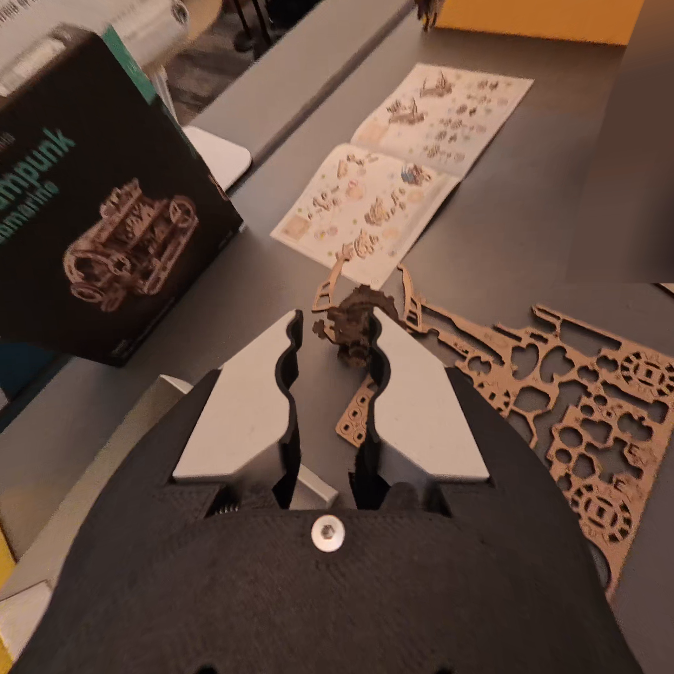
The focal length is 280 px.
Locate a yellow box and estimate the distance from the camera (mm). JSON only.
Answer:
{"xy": [528, 18], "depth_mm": 323}

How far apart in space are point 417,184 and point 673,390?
0.25 metres

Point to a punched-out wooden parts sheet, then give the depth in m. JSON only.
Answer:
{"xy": [547, 383], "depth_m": 0.203}

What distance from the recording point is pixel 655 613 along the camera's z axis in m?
0.15

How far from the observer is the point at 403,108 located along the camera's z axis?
336 millimetres

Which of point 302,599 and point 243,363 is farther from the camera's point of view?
point 243,363

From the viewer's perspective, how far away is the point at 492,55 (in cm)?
33.9

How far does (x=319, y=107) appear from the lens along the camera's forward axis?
372mm

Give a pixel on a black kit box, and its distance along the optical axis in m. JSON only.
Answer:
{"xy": [91, 182], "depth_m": 0.193}

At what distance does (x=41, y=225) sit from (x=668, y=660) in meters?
0.44

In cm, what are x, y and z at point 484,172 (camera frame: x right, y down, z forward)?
(14.7, -16.4, 28.1)

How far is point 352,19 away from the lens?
435 millimetres

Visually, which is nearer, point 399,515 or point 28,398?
point 399,515

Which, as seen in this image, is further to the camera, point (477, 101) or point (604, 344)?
point (477, 101)

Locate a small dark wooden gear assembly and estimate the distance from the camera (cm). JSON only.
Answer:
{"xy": [350, 328], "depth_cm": 19.3}

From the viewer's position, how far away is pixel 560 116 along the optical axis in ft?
0.94

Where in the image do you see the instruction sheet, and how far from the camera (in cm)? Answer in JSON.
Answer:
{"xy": [401, 164], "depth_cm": 29.8}

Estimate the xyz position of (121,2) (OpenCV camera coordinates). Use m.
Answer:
(-0.161, -0.250, 0.212)

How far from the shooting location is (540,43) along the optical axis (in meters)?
0.33

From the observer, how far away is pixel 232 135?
1.279 ft

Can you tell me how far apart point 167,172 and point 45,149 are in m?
0.07

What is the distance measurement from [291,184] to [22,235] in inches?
9.45
